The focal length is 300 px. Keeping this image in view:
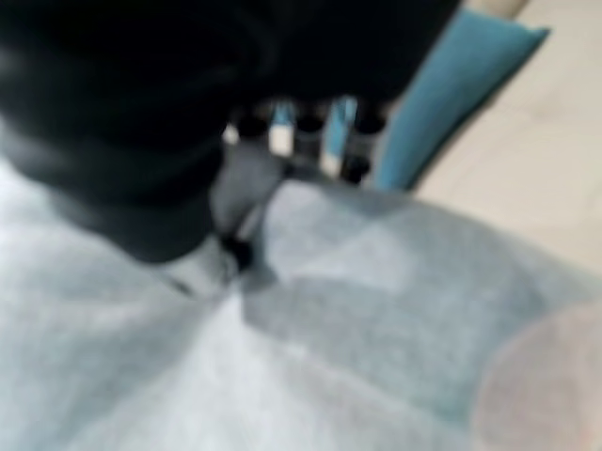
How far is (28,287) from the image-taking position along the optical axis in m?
0.116

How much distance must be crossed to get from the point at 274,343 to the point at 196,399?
0.031 meters

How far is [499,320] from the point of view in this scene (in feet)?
0.301

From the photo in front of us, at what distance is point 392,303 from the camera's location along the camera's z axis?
0.097 meters

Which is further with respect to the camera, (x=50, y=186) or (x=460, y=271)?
(x=460, y=271)

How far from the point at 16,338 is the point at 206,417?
79 millimetres

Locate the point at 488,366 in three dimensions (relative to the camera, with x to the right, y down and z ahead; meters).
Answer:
(0.060, 0.038, 0.089)

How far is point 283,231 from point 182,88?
0.226 feet

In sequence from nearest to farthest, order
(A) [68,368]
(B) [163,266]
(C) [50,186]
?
(C) [50,186] < (B) [163,266] < (A) [68,368]

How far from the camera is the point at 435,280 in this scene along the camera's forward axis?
0.322ft

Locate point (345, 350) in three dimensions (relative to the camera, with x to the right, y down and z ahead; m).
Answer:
(0.018, 0.035, 0.093)

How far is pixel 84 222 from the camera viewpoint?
6.6cm

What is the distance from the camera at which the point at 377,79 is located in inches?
2.70

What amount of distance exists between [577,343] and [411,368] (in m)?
0.058

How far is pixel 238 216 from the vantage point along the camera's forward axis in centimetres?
11.6

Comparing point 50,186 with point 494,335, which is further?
point 494,335

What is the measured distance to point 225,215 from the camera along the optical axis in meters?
0.115
